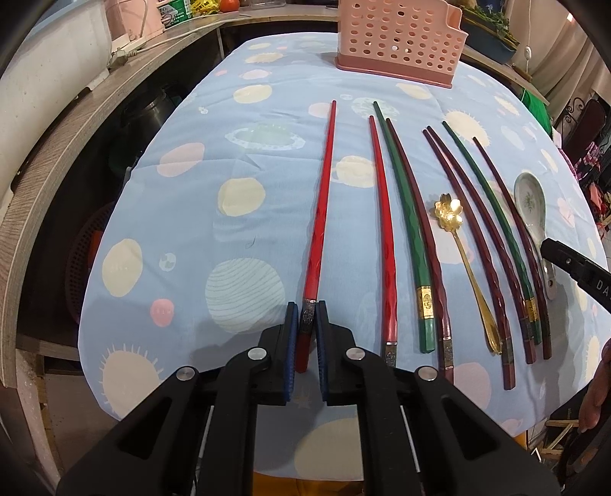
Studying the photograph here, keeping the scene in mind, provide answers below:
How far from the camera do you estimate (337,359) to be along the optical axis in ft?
0.25

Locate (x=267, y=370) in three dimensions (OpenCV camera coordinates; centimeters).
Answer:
(-1.3, 4.1, 7.1)

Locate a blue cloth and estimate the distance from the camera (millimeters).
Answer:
(183, 237), 147 millimeters

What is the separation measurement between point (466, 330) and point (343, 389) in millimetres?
106

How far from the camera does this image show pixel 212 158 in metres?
0.18

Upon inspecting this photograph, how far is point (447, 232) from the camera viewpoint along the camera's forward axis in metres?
0.15

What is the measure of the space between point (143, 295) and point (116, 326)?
3.5cm

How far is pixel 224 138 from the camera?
18.8 centimetres

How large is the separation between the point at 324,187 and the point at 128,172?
39.6cm

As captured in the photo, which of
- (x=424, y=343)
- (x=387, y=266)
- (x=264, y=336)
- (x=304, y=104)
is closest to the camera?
(x=264, y=336)

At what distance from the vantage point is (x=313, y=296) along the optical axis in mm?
129

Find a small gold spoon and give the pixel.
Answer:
(451, 214)

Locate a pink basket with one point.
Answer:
[401, 42]

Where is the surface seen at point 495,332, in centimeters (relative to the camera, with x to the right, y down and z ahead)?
(12.8, 5.8, 11.3)

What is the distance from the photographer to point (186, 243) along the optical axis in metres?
0.14

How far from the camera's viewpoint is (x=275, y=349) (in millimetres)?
80

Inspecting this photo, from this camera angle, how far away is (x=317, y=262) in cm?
13.7

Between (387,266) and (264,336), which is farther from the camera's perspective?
(387,266)

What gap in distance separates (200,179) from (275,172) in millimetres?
61

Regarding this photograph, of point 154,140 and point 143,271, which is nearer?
point 143,271
